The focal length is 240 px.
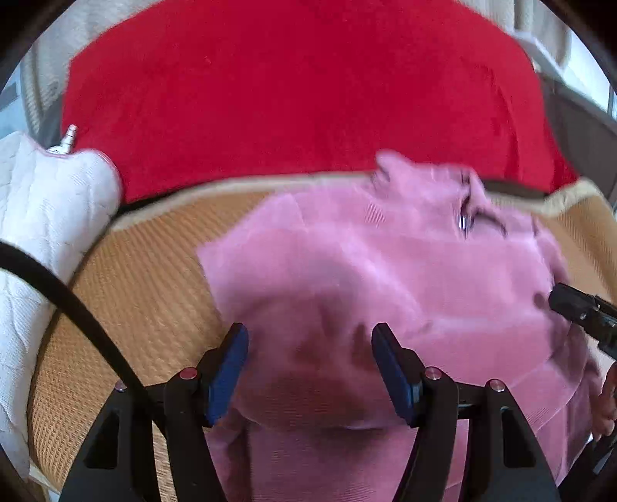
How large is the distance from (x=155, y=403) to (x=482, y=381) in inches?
8.17

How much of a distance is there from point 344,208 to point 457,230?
0.138 m

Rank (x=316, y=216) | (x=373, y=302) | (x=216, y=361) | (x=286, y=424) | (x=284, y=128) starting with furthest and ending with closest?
(x=284, y=128) → (x=316, y=216) → (x=373, y=302) → (x=286, y=424) → (x=216, y=361)

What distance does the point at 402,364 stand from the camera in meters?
0.087

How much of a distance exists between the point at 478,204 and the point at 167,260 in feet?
1.338

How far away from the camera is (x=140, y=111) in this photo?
0.314 meters

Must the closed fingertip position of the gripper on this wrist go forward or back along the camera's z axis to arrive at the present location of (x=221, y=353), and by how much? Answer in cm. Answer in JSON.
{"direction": "back", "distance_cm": 3.5}

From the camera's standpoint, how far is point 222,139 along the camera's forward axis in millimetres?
352

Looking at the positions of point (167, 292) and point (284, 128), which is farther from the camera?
point (284, 128)

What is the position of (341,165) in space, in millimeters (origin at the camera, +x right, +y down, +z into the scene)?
(57, -169, 380)

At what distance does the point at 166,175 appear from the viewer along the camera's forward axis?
1.164 ft

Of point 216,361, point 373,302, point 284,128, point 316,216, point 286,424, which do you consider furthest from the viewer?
point 284,128

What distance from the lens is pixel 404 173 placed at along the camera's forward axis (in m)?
0.304

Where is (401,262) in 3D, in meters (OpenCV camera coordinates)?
(0.087, -0.001, 0.208)

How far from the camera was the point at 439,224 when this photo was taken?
9.65 inches

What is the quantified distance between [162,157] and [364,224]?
38.1cm

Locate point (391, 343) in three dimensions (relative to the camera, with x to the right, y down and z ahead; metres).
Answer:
(0.040, 0.038, 0.103)

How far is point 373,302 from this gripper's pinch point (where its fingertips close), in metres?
0.070

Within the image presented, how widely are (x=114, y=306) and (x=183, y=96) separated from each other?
0.383 meters

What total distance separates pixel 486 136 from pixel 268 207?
19.85 inches

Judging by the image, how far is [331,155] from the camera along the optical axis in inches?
14.77

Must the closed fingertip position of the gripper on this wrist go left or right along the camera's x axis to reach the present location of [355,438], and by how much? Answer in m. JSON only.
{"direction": "right", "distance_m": 0.031}

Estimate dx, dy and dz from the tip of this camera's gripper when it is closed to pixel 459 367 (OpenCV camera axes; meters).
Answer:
(0.116, 0.044, 0.010)

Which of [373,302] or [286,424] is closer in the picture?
[286,424]

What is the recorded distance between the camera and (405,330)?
166mm

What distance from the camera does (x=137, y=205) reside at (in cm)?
35.6
